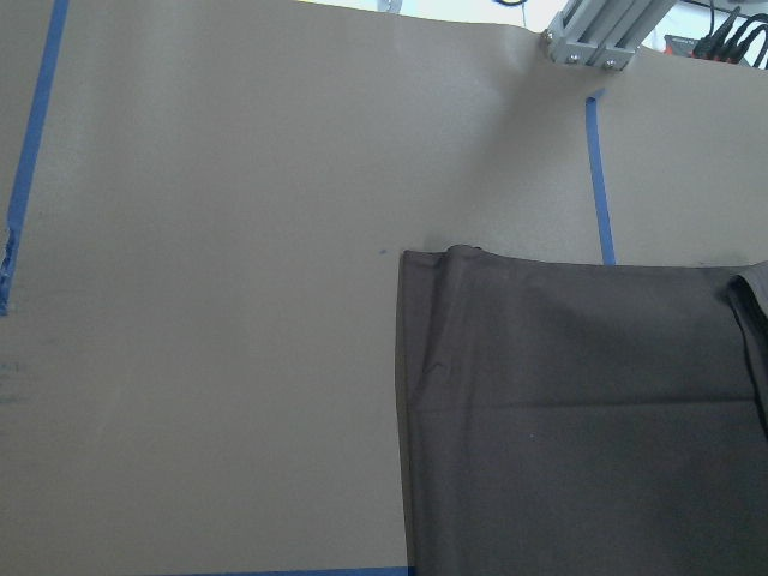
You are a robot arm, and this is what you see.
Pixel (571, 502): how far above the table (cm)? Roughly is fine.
0

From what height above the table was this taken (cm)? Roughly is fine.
35

